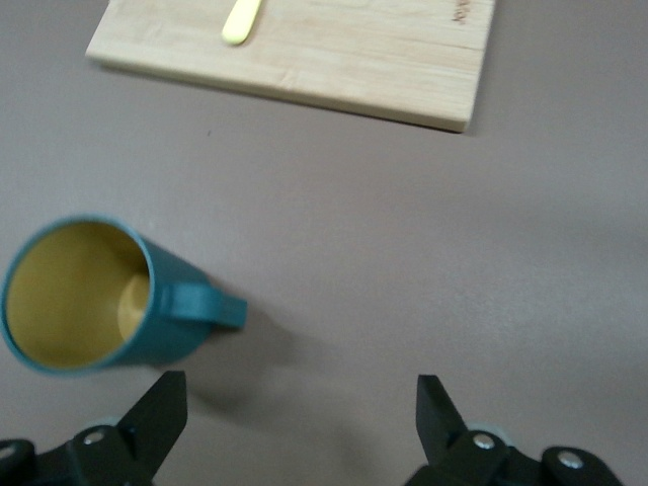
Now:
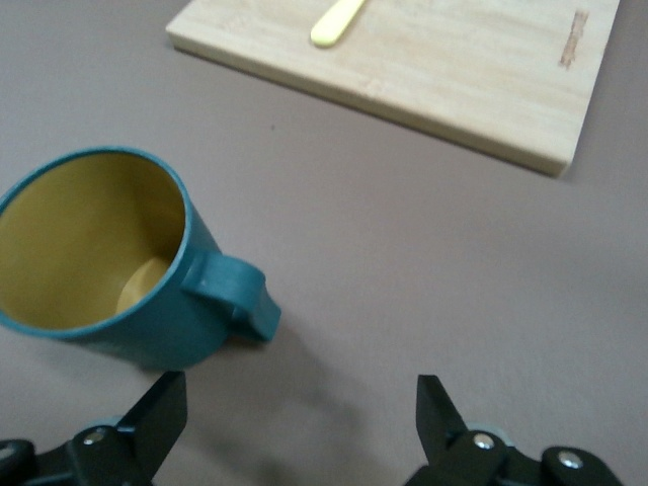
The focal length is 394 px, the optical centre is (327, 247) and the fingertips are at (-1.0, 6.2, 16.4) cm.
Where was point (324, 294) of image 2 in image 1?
[280, 276]
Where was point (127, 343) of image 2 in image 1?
[132, 361]
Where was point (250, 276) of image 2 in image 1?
[210, 296]
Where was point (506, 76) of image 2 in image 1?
[407, 42]
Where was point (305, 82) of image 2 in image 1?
[227, 84]
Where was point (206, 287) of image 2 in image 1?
[177, 311]
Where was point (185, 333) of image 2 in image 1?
[174, 339]
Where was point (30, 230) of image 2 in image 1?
[32, 293]
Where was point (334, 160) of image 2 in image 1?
[269, 154]
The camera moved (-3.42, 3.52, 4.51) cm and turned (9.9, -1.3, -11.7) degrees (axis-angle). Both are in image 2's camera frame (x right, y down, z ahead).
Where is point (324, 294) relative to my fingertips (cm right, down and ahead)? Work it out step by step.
Same point in image 1: (280, 276)
Lens distortion: small
With the camera's turn undone = (280, 276) rotated by (-9.9, 1.3, 11.7) degrees = (276, 336)
Parallax in x = 276 - 324 = -48 px
Pixels from centre = 276 - 327 = -51 px
Depth = (focal length × move right - pixels from centre × move ahead) / parallax = (394 × (-3.42) - (-51) × 4.51) / (-48) = (-1347.48 - (-230.01)) / (-48) = -1117.47 / (-48) = 23.3 cm
Right of the camera = (x - centre x) × depth / focal length = (324 - 327) × 23.3 / 394 = -0.2 cm
Down from the camera = (y - centre y) × depth / focal length = (294 - 247) × 23.3 / 394 = 2.8 cm
From the fingertips = (right, down, depth) - fingertips = (-0.2, 2.8, 23.3) - (-1.0, 6.2, 16.4) = (0.8, -3.4, 6.9) cm
Would the fingertips close on that exact spot? no
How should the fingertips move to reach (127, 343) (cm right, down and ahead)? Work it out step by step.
Same point in image 1: (132, 361)
Lens distortion: small
With the camera's turn undone = (132, 361) rotated by (-9.9, 1.3, 11.7) degrees = (105, 393)
Parallax in y = 393 - 343 = 50 px
Pixels from centre = 393 - 247 = 146 px
Depth = (focal length × move down - pixels from centre × move ahead) / parallax = (394 × 3.52 - 146 × 4.51) / 50 = (1386.88 - 658.46) / 50 = 728.42 / 50 = 14.6 cm
Right of the camera = (x - centre x) × depth / focal length = (127 - 327) × 14.6 / 394 = -7.4 cm
Down from the camera = (y - centre y) × depth / focal length = (343 - 247) × 14.6 / 394 = 3.6 cm
From the fingertips = (right, down, depth) - fingertips = (-7.4, 3.6, 14.6) - (-1.0, 6.2, 16.4) = (-6.4, -2.6, -1.8) cm
Would the fingertips close on that exact spot? no
